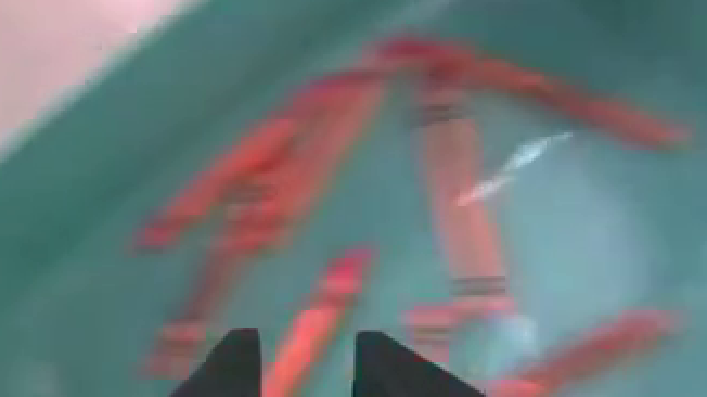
From the viewpoint of this photo, the spot at pixel (619,53) is 0.260 metres away.
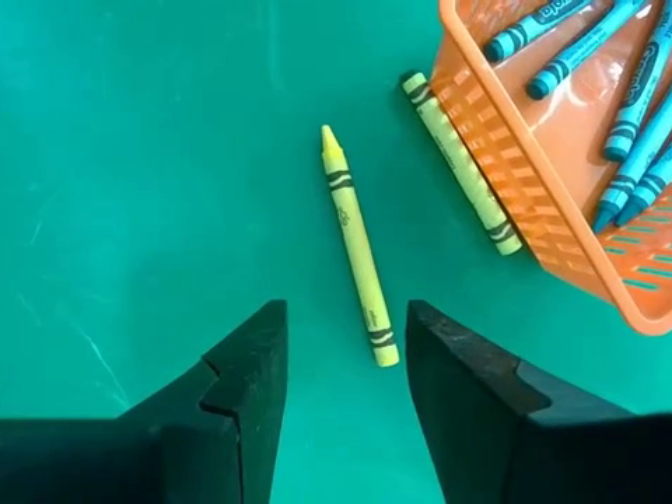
From the viewpoint of this photo, the spot at pixel (555,322) is 0.186 metres away.
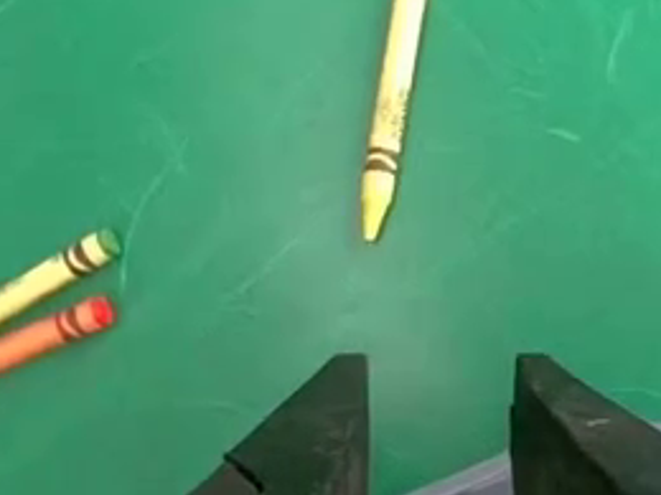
From the viewpoint of this photo, the spot at pixel (197,364) is 0.228 metres away.
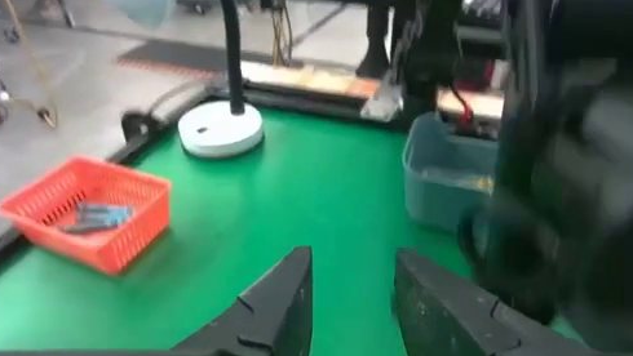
From the viewpoint of this photo, the spot at pixel (485,197) is 0.421 metres away.
